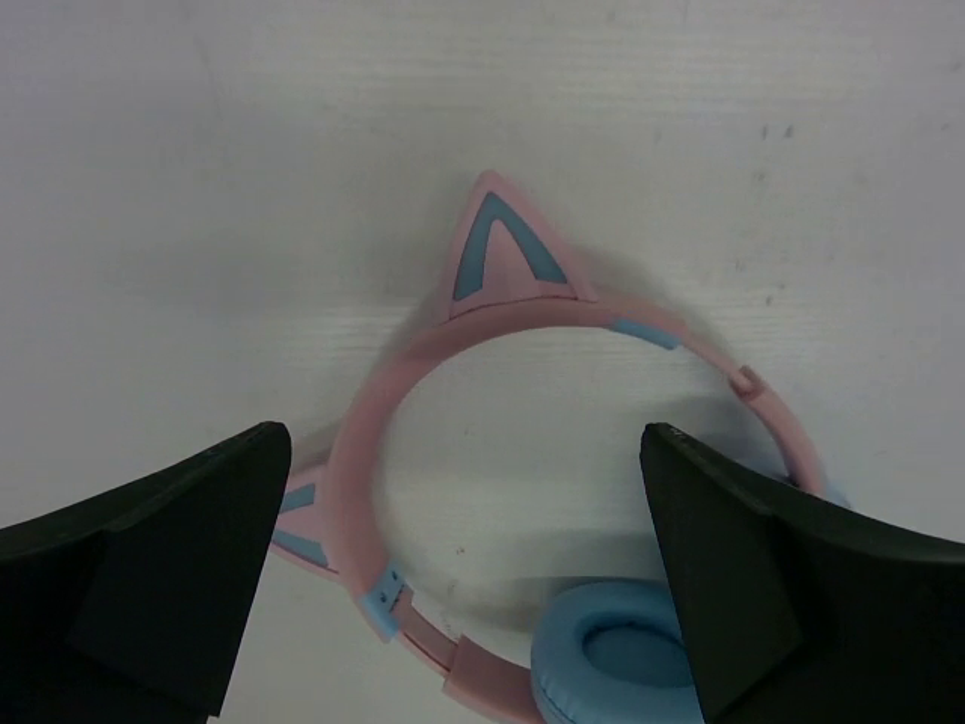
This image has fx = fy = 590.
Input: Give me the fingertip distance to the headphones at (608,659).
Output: ~5.4 in
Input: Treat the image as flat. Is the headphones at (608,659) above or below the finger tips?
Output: below
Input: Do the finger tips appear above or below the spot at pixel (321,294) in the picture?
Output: below
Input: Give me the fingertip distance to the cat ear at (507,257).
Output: ~2.6 in
